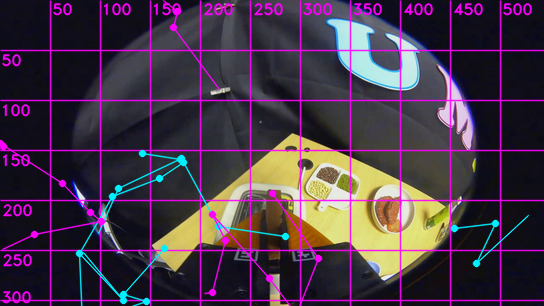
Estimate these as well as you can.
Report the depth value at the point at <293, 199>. 20.7 cm, roughly.
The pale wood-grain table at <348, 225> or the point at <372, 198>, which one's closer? The pale wood-grain table at <348, 225> is nearer.
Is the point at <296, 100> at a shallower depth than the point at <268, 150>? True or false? true
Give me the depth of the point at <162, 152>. I'd estimate 50.4 cm.
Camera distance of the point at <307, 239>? Depth: 8.2 cm.
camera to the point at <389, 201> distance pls The point at <389, 201> sits about 30.8 cm away.
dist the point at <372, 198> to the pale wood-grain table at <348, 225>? About 14.1 cm apart.
